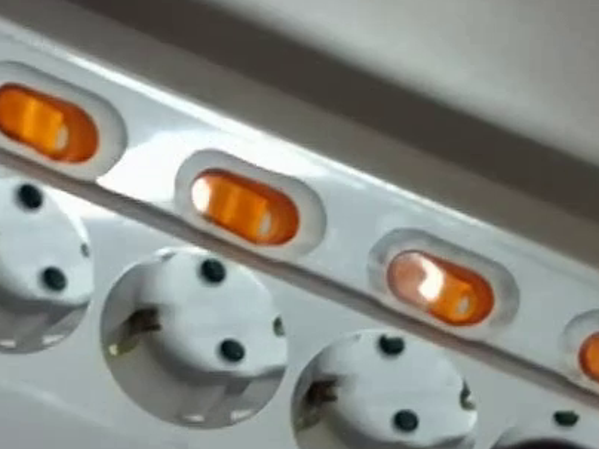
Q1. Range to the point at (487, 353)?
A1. Approximately 21.9 cm.

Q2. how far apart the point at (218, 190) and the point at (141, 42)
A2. roughly 4.1 cm

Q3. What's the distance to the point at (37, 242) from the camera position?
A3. Estimated at 25.3 cm.

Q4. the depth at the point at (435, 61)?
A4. 23.9 cm, roughly.

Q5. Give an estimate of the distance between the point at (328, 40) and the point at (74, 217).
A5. Approximately 6.5 cm.

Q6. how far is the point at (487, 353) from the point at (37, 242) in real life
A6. Somewhere around 10.2 cm.

